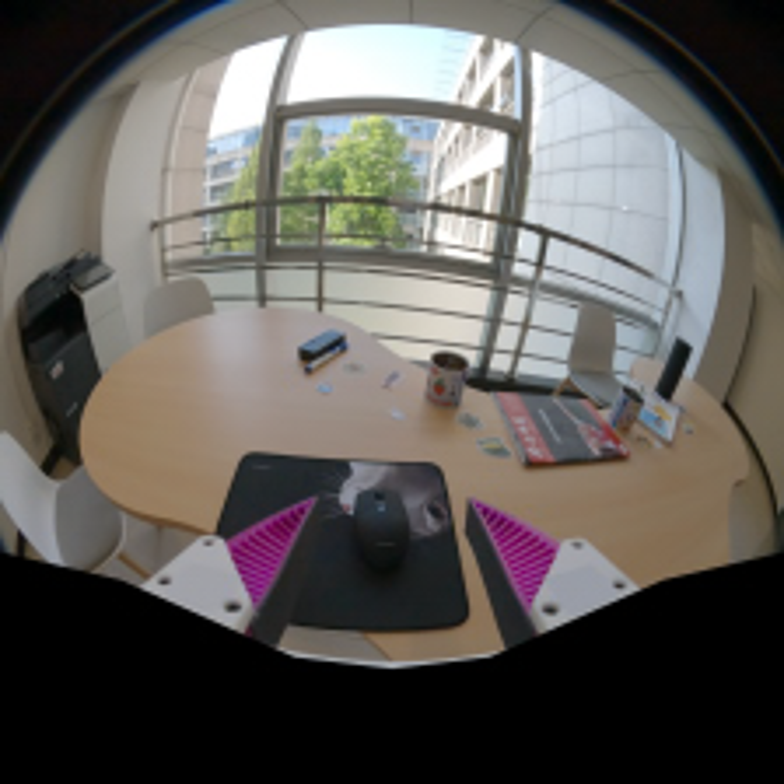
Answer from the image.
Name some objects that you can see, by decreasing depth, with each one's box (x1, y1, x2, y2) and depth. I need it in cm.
- white chair: [553, 304, 620, 406]; 143.0 cm
- white chair: [144, 276, 214, 336]; 106.6 cm
- red and black magazine: [494, 392, 630, 466]; 53.8 cm
- mug: [427, 350, 469, 406]; 53.7 cm
- mug: [609, 385, 644, 430]; 52.1 cm
- black computer mouse: [354, 490, 410, 570]; 31.5 cm
- black mouse pad: [217, 452, 469, 630]; 27.5 cm

